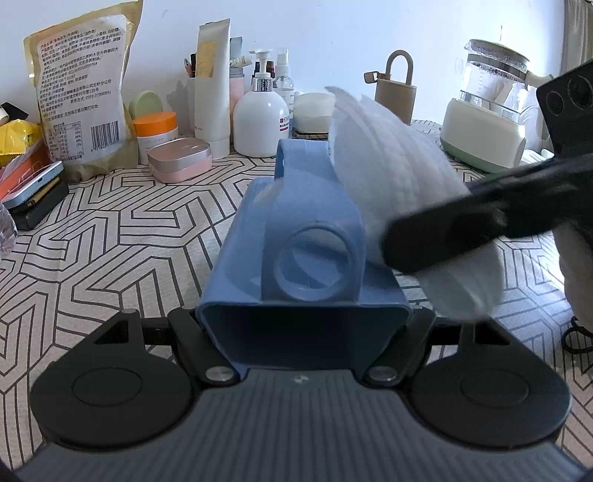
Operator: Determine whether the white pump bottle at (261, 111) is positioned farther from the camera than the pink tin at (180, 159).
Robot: Yes
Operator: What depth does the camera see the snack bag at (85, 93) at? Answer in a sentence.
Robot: The snack bag at (85, 93) appears at a camera distance of 22.1 cm.
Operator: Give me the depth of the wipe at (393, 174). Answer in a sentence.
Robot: The camera sees the wipe at (393, 174) at a depth of 7.6 cm.
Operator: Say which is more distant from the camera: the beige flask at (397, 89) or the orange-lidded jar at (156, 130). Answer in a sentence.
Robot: Of the beige flask at (397, 89) and the orange-lidded jar at (156, 130), the one with the larger depth is the beige flask.
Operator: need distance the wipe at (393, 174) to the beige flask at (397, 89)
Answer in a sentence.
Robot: From the wipe at (393, 174) to the beige flask at (397, 89) it is 43.1 cm.
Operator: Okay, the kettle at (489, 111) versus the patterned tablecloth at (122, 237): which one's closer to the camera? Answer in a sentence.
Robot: Looking at the kettle at (489, 111) and the patterned tablecloth at (122, 237), the camera sits closer to the patterned tablecloth.
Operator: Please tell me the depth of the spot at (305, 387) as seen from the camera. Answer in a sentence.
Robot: The spot at (305, 387) lies at roughly 5.8 cm from the camera.
